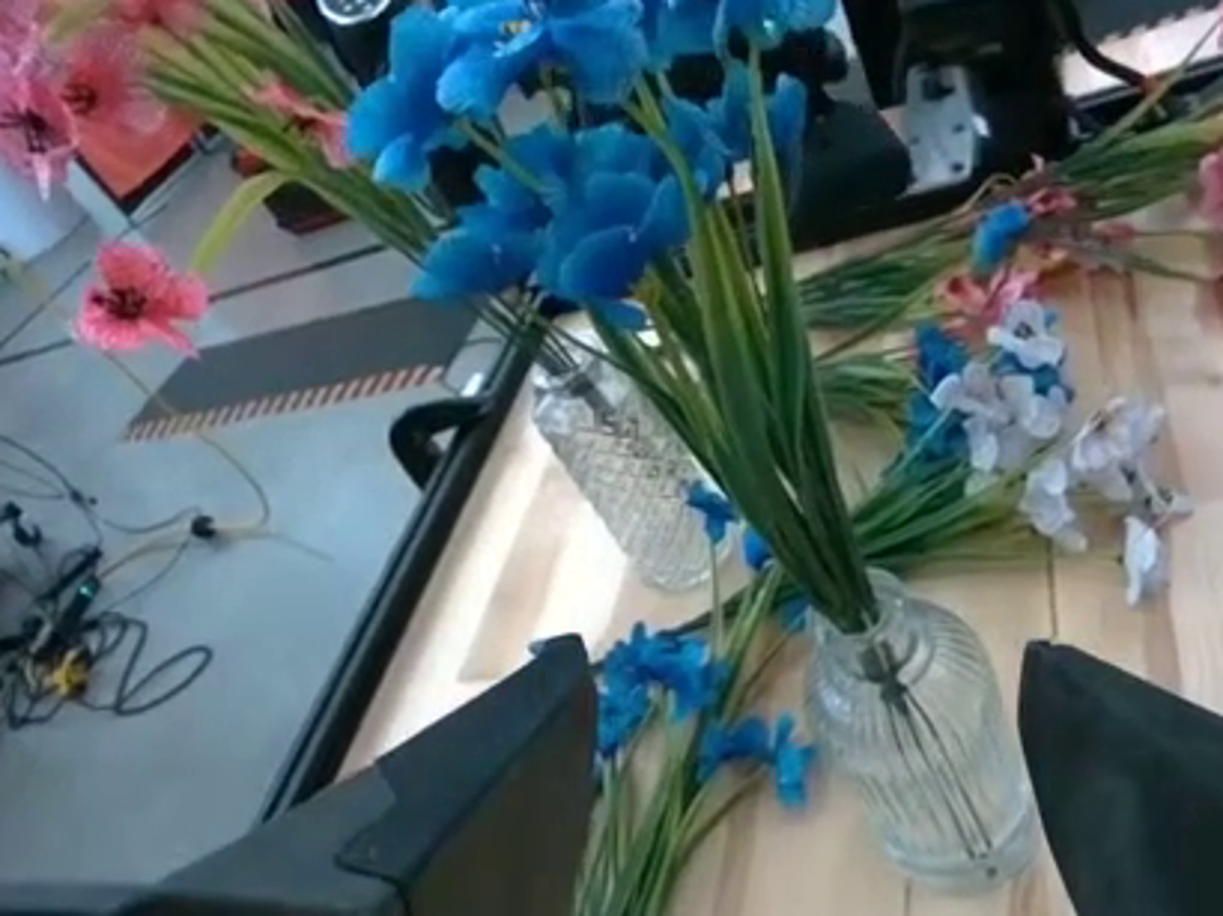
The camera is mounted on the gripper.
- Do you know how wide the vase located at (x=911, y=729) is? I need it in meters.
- 0.057 meters.
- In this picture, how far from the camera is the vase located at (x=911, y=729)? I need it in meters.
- 0.292 meters.
